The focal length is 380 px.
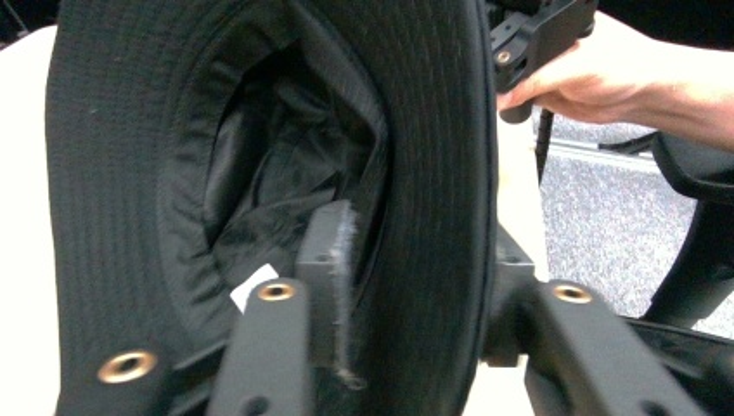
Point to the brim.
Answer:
(433, 174)

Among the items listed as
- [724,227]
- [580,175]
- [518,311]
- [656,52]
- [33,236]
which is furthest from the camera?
[580,175]

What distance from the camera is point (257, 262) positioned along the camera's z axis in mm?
236

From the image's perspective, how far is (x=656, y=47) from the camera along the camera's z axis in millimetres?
226

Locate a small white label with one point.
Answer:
[241, 293]

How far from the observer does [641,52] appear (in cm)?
22.2

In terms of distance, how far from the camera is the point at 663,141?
1.111 feet

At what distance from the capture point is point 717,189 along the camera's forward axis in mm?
301

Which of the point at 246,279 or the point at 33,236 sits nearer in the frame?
the point at 246,279

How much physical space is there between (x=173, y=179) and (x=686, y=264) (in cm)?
50.1

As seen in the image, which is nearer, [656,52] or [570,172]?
[656,52]

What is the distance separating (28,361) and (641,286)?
3.842 ft

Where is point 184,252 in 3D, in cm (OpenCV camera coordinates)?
(-10.6, 2.5, 21.8)

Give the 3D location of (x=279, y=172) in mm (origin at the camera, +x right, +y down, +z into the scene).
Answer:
(-57, -23, 244)

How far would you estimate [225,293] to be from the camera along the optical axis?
8.80 inches

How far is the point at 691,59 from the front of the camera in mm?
229

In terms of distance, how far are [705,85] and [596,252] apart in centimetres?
91.0

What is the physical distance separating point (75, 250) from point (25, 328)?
8.5cm

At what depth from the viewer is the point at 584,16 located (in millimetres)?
199
